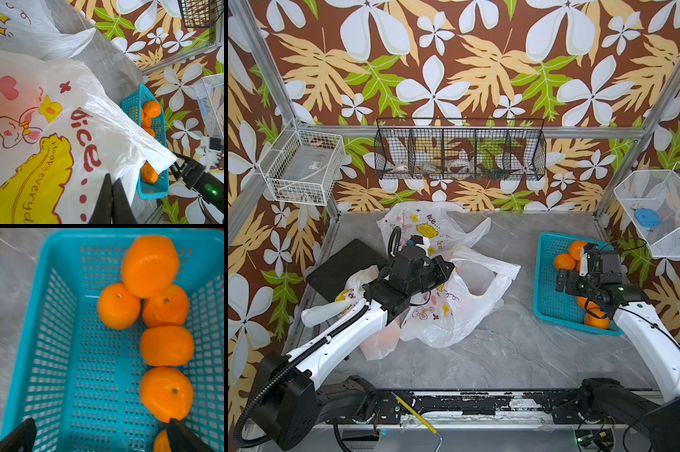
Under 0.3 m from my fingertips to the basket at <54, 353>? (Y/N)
Y
